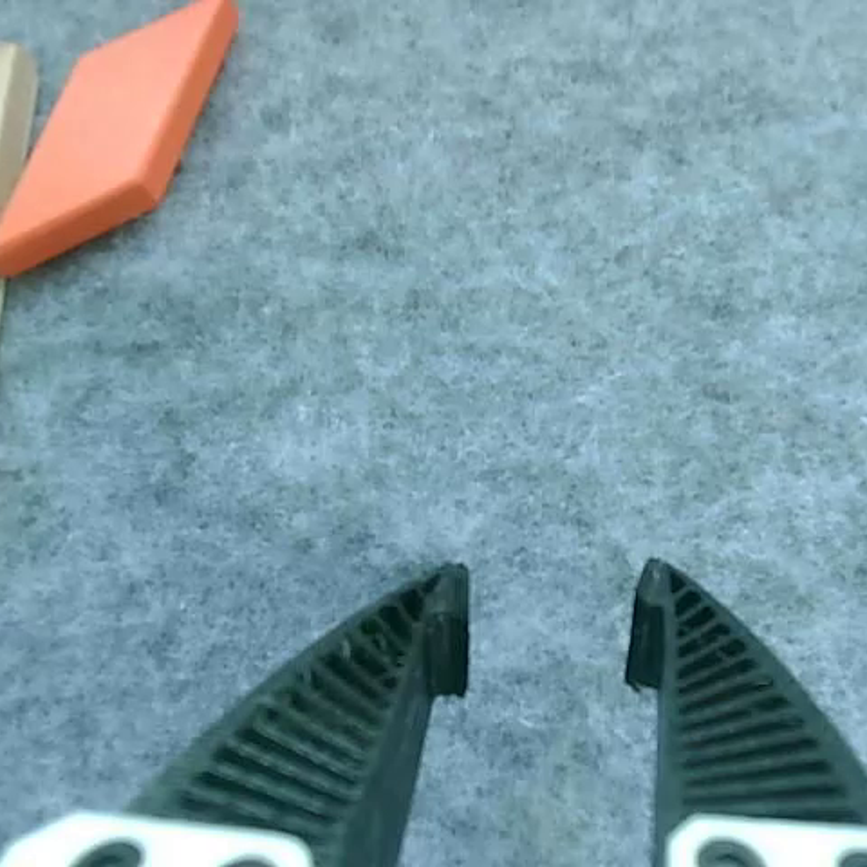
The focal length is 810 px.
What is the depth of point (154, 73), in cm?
16.8
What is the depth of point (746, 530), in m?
0.147
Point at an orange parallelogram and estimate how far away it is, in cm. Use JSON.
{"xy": [111, 130], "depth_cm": 16.5}
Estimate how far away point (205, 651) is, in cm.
14.6
